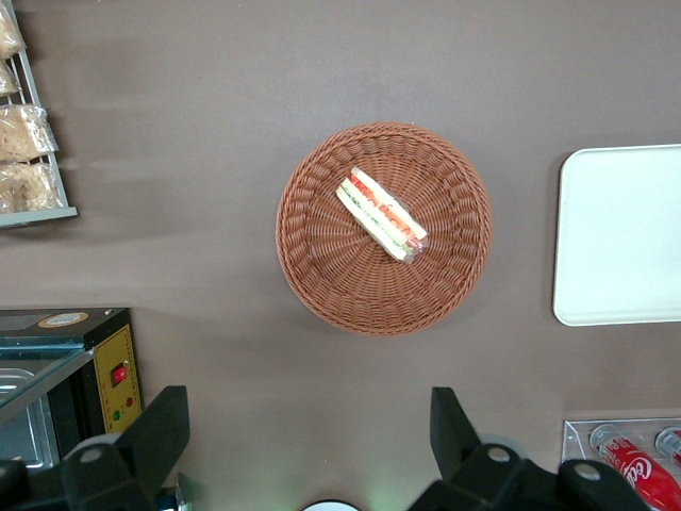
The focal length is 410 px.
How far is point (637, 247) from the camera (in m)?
0.610
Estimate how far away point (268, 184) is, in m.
0.601
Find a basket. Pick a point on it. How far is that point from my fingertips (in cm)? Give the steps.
Where the fingertips would meet: pixel (312, 393), depth ≈ 16.3 cm
Basket: pixel (319, 287), depth ≈ 60.5 cm
Ahead = object depth − fingertip depth = 60.5 − 16.3 = 44.2 cm
Right of the fingertips ≈ -2.3 cm
Down from the fingertips ≈ -1.3 cm
Distance = √(ahead² + right² + down²) = √(44.2² + (-2.3)² + (-1.3)²) = 44.3 cm
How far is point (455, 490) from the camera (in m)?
0.085
